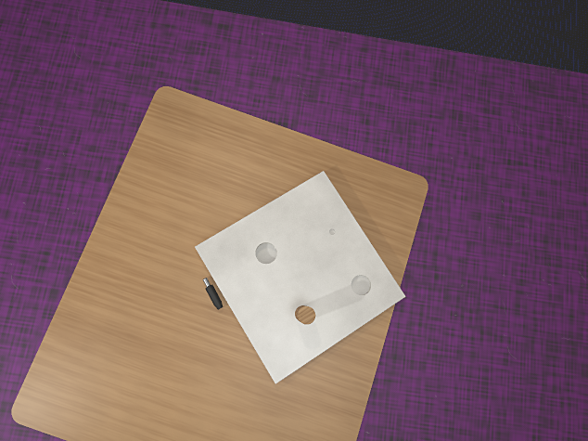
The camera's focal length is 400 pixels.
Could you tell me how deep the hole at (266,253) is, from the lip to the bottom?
1 cm
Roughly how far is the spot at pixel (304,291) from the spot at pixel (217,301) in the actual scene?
10 cm
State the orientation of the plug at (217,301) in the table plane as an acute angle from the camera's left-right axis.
60 deg
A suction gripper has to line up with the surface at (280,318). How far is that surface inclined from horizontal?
0 deg
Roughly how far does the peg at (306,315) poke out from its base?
4 cm
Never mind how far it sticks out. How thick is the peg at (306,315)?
2 cm
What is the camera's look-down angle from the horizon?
78 deg
